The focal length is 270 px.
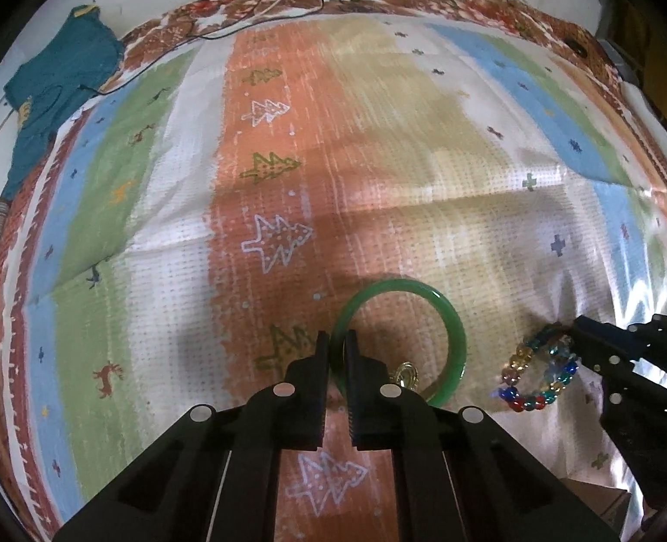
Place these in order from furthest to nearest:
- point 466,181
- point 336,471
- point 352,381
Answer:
point 466,181 > point 336,471 > point 352,381

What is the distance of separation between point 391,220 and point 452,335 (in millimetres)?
74

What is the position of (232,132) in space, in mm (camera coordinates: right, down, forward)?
(-83, -114, 188)

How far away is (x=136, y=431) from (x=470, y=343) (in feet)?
0.677

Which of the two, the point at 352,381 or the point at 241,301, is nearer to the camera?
the point at 352,381

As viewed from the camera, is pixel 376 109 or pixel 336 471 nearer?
pixel 336 471

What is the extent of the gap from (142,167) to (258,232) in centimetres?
14.9

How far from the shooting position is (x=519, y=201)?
0.504 ft

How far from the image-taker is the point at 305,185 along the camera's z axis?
163 millimetres

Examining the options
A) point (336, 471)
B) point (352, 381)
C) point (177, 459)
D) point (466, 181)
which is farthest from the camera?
point (466, 181)

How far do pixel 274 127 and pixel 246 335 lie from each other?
158 millimetres

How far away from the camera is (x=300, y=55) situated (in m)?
0.231

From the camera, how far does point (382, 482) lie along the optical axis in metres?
0.104

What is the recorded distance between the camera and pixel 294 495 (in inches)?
3.83

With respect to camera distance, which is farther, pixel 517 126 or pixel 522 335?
pixel 517 126

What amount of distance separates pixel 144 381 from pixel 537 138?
1.232 ft

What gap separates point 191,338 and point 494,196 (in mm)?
212

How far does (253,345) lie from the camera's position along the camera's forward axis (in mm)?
129

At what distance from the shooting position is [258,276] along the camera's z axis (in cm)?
14.3

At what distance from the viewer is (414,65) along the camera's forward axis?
0.221 m

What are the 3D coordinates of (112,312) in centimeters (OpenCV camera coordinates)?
(-15.1, 2.8, 13.4)

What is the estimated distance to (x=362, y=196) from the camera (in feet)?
0.522

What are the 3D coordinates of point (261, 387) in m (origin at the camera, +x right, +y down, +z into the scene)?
(-0.036, 0.058, 0.122)
